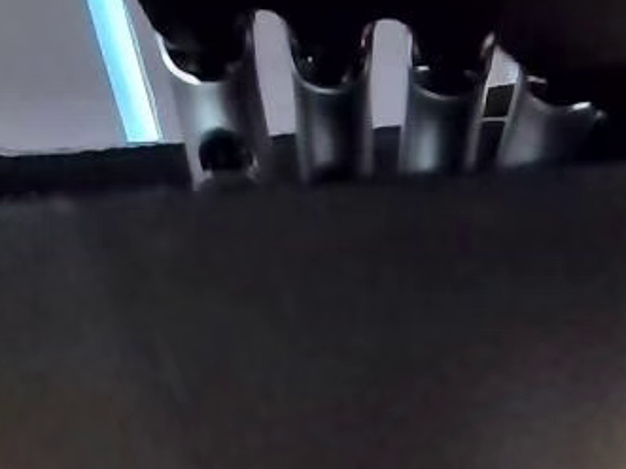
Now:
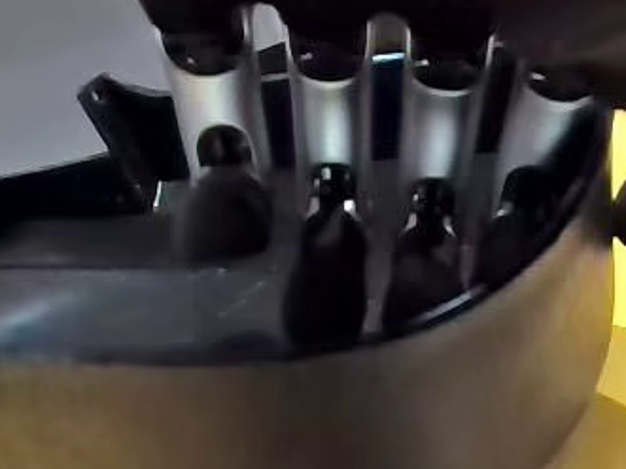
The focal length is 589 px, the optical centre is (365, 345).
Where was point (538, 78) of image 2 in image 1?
on the gripper
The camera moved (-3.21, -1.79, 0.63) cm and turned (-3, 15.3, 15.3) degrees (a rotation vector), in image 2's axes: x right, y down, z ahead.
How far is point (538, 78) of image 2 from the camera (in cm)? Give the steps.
Match in image 1: it moves with the camera, so can't triangulate
Estimated depth: about 8.9 cm
